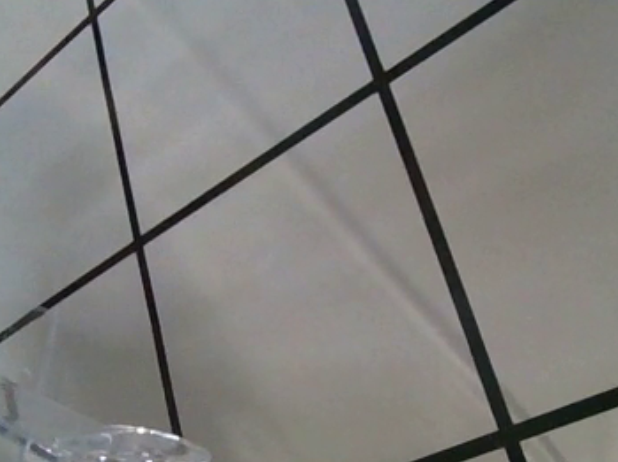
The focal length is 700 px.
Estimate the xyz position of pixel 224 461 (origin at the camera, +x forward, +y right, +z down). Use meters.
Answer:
(0.198, -0.025, 0.066)

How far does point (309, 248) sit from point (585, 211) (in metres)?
0.076

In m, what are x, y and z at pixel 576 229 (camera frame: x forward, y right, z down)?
(0.154, 0.060, 0.000)

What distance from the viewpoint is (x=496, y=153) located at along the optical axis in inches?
6.70

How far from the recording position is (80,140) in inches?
10.67

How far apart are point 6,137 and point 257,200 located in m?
0.145

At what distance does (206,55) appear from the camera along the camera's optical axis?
23.9 cm

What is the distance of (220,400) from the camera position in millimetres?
204

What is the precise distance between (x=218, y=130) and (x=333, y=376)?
91mm

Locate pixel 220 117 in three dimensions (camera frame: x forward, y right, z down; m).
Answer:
(0.229, -0.028, -0.035)

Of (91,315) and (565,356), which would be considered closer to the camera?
(565,356)

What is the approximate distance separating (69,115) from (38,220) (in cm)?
4.2

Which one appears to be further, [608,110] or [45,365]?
[45,365]

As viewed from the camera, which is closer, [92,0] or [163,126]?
[163,126]

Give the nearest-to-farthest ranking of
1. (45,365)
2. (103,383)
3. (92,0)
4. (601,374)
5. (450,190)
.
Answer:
(601,374)
(450,190)
(103,383)
(45,365)
(92,0)

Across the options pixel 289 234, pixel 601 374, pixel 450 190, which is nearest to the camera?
pixel 601 374

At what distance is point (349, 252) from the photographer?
189 mm

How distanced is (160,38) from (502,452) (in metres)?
0.183

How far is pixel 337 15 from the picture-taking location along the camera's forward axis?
0.210 metres

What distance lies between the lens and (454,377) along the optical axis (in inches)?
6.41

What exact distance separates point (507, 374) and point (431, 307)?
0.026 meters

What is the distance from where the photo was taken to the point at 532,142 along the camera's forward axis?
0.542 ft

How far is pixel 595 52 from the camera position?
161 mm
